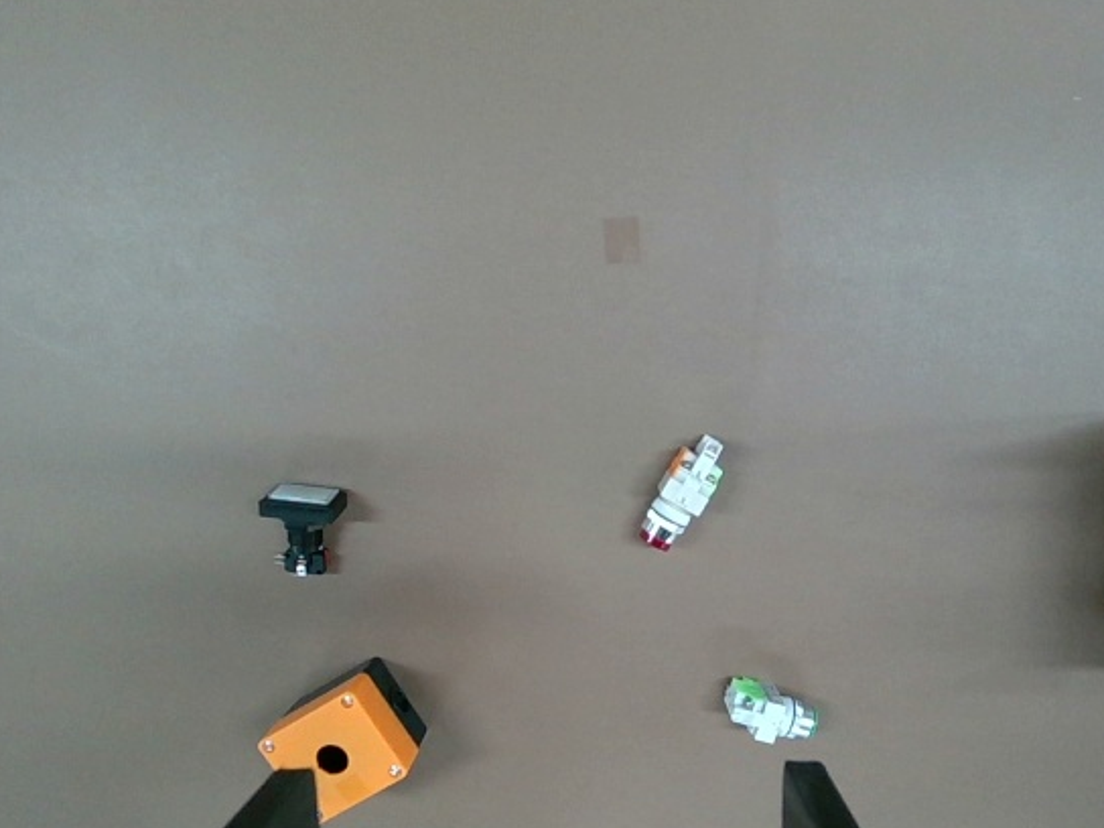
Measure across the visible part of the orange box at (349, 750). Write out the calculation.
True size ≈ 7.9 cm
Edge pixels: (313, 693), (377, 792)
Size in pixels = √((377 - 313)² + (792 - 693)²) = 118 px
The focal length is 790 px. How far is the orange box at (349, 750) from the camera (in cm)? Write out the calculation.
Depth = focal length · true size / size in pixels = 790 · 7.9 / 118 = 52.9 cm
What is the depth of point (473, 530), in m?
0.561
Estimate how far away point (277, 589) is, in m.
0.569
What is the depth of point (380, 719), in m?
0.529
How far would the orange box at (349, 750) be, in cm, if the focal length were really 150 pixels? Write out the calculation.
Depth = focal length · true size / size in pixels = 150 · 7.9 / 118 = 10.0 cm
